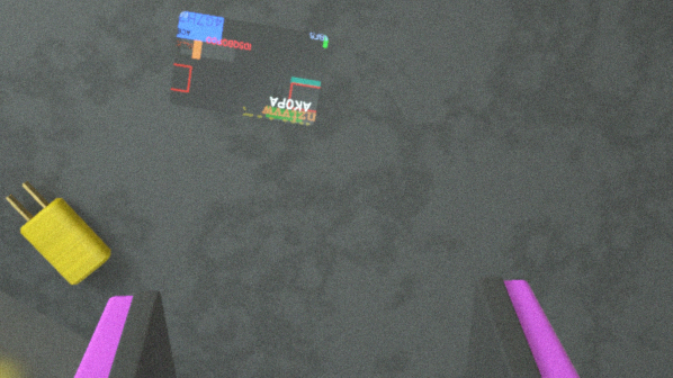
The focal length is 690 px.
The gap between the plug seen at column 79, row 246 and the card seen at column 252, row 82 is 8.6 cm.
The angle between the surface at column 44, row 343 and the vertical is 0 degrees.
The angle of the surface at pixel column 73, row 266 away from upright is 90 degrees.
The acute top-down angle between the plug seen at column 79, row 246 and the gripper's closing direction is 54 degrees.
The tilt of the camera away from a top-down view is 16 degrees.
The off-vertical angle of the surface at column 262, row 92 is 90 degrees.
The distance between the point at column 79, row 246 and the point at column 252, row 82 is 14.0 cm.
